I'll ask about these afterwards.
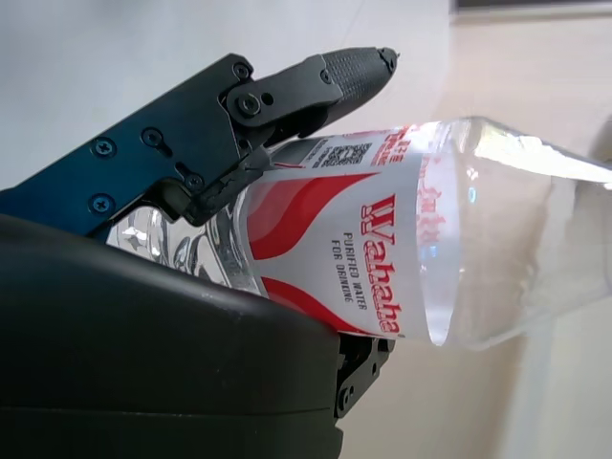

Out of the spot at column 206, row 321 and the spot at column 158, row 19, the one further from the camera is the spot at column 158, row 19.
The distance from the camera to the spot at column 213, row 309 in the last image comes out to 0.063 m.
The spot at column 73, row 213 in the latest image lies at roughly 0.067 m from the camera.
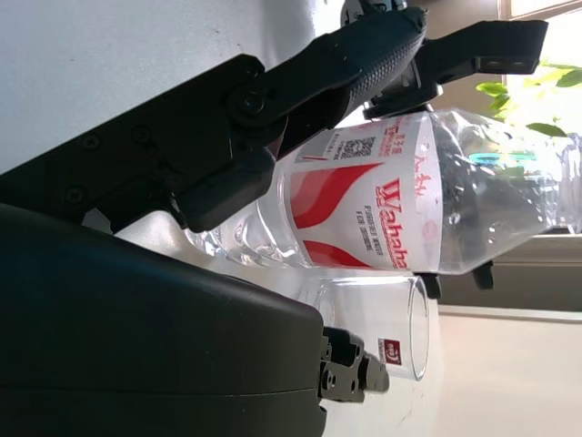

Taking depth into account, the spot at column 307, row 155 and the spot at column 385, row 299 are 0.161 m apart.
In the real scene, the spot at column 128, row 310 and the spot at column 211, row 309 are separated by 0.014 m, point to point.
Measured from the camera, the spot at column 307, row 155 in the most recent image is 0.137 m away.
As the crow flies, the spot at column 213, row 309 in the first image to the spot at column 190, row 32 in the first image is 0.264 m.
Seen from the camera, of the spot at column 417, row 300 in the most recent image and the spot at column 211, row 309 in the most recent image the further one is the spot at column 417, row 300 in the most recent image.
